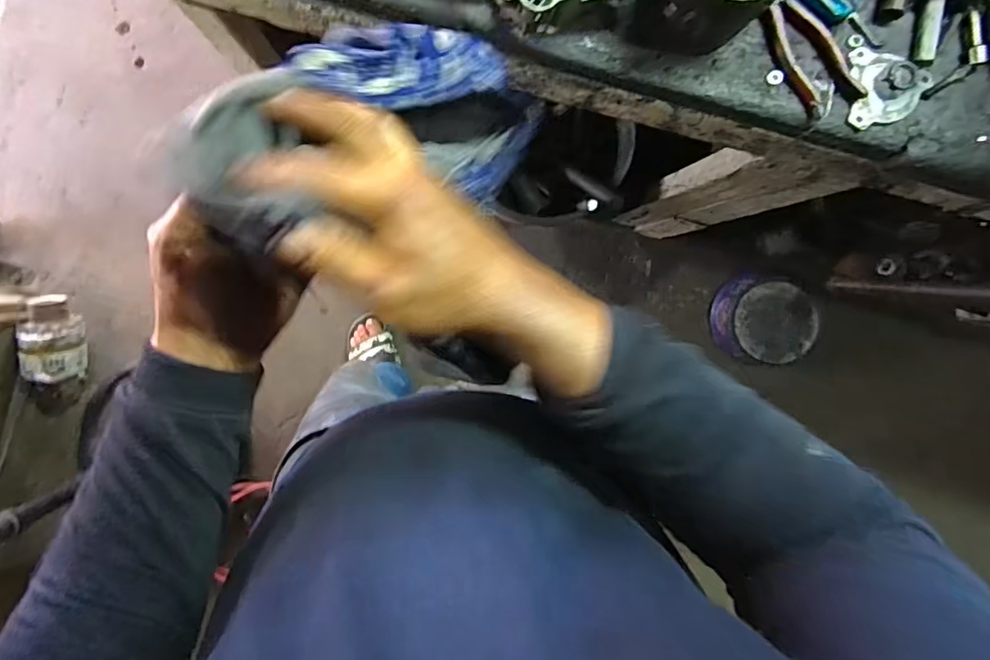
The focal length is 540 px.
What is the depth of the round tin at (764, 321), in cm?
130.4
